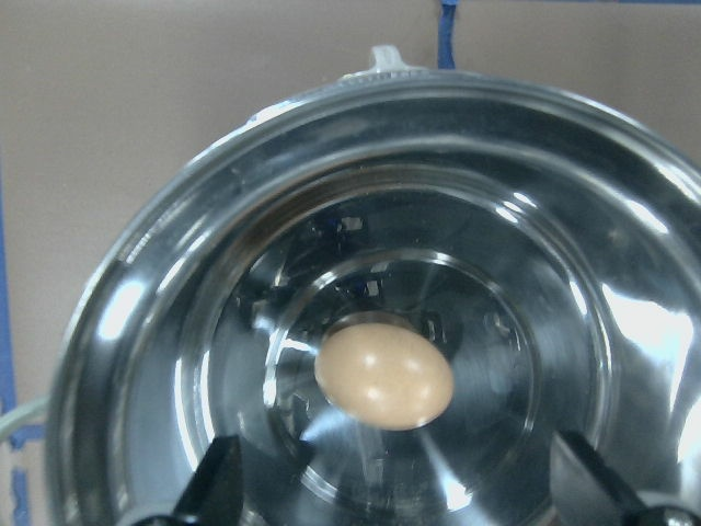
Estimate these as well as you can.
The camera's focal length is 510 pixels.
distance from camera to the point at x=272, y=185?

Approx. 173 mm

Find the distance between the point at x=318, y=38 and the camera.

Approx. 280 mm

How far away from the viewer does the point at x=479, y=450 sit?

Approx. 257 mm

Tell me how far into the scene the point at x=324, y=472 sits, measured from the camera.

Approx. 253 mm

What is the distance between the camera and the point at x=134, y=284?

Approx. 159 mm

Can you tell me whether the point at x=556, y=333 or the point at x=75, y=422 is closer to the camera?

The point at x=75, y=422

Find the distance between the point at x=318, y=38 and the point at x=479, y=450.

Approx. 236 mm

What is the true 3D distance from the point at x=75, y=422 to the point at x=556, y=333?

Approx. 205 mm

